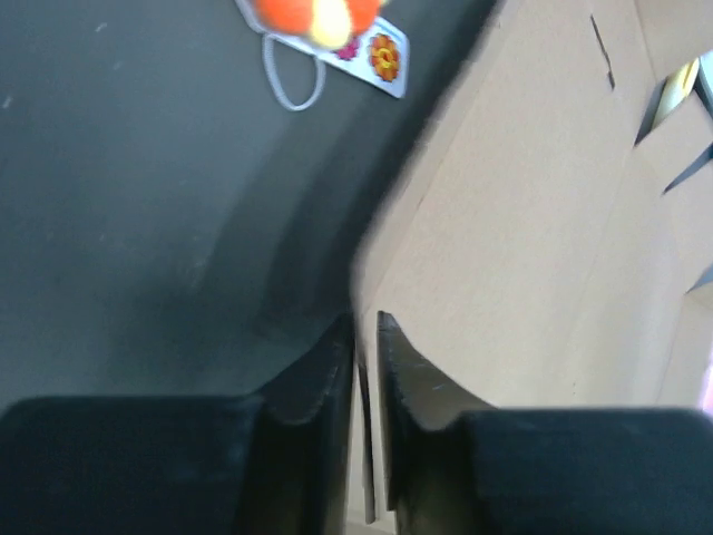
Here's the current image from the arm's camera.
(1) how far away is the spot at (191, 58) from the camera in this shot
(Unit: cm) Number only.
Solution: 11.9
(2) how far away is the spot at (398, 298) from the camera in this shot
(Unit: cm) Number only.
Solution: 18.2
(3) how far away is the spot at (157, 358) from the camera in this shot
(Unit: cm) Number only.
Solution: 12.1
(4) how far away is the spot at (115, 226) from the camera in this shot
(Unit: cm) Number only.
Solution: 11.1
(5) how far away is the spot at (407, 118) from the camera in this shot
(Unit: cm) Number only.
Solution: 17.7
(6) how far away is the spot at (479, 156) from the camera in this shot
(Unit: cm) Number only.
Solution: 20.9
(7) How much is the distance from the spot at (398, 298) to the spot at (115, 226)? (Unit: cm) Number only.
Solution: 10.8
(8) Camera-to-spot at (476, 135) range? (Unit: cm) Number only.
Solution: 20.7
